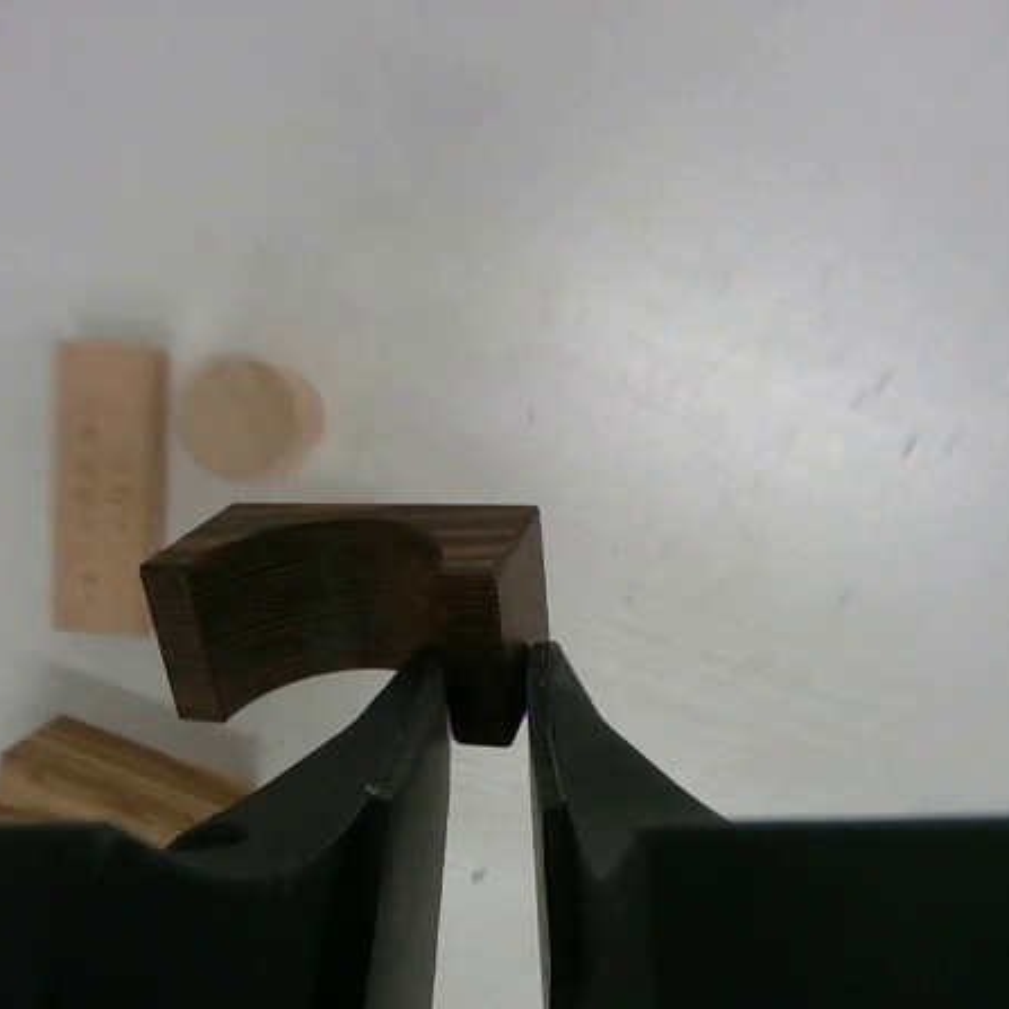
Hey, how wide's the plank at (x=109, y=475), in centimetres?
Just about 2.7 centimetres.
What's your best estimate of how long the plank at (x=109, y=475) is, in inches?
2.9 inches end to end.
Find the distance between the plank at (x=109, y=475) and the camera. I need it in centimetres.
22.5 centimetres.
